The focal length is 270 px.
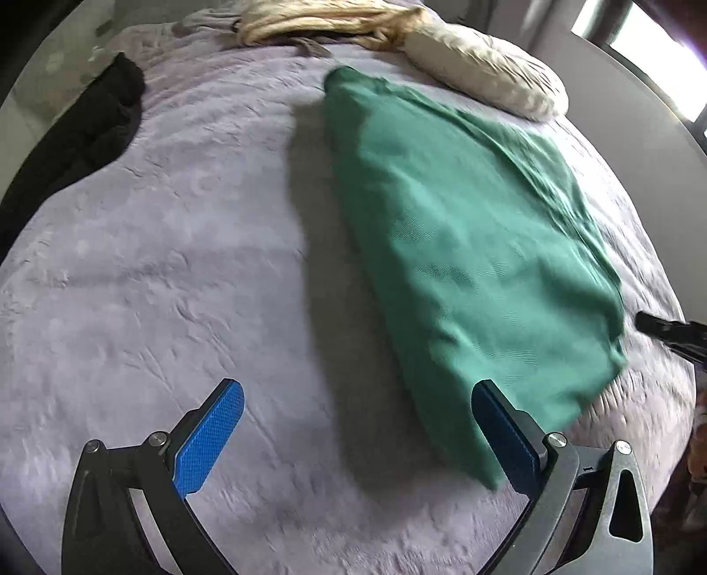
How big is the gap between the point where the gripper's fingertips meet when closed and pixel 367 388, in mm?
38

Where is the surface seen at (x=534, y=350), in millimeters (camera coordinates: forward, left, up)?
(138, -111, -32)

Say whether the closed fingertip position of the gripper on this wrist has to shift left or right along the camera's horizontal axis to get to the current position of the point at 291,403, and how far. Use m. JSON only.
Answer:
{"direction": "left", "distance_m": 0.038}

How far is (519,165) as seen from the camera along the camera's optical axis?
0.19 meters

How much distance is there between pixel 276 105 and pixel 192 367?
0.30 m

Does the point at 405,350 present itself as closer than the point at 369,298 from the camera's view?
Yes

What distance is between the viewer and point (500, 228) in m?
0.16

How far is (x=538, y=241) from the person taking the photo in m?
0.17

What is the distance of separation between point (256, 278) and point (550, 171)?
0.962 ft

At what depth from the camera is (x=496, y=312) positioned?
0.456ft

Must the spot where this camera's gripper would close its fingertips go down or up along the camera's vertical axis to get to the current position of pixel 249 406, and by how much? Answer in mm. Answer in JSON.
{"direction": "down", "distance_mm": 31}

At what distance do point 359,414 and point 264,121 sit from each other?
0.30 metres

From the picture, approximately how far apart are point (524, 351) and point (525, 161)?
0.19m

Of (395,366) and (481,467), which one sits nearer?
(481,467)

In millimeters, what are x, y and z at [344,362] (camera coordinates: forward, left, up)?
(166, 6, -39)

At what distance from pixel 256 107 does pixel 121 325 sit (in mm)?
281

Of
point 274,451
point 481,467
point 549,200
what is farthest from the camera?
point 549,200

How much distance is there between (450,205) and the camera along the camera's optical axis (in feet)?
0.53

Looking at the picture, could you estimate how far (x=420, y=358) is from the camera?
0.435 ft

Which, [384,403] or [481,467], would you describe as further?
[384,403]

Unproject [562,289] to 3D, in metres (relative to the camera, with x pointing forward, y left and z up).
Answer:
(0.155, -0.151, 0.007)

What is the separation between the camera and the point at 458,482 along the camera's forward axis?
138mm

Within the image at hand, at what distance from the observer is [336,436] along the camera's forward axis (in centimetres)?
14.7

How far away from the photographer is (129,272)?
16.6 centimetres

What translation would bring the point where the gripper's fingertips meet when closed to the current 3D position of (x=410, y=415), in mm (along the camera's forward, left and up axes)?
(27, -36, -38)

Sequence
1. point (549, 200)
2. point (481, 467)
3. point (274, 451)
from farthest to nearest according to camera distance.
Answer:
1. point (549, 200)
2. point (274, 451)
3. point (481, 467)

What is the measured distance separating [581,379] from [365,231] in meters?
0.19
